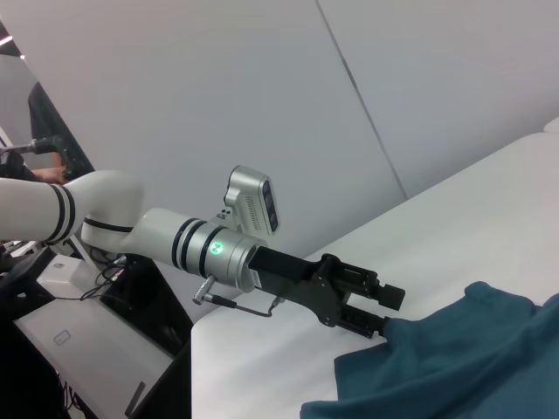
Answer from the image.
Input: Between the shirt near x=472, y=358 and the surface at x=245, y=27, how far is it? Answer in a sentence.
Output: The vector from the surface at x=245, y=27 to the shirt near x=472, y=358 has a length of 601 millimetres.
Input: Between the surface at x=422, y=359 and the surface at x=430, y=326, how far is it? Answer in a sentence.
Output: The vector from the surface at x=430, y=326 to the surface at x=422, y=359 has a length of 52 millimetres.
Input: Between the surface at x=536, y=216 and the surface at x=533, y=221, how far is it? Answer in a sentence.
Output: The vector from the surface at x=533, y=221 to the surface at x=536, y=216 has a length of 9 millimetres.
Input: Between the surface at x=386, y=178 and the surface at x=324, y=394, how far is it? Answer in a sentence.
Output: The vector from the surface at x=324, y=394 to the surface at x=386, y=178 has a length of 496 millimetres.
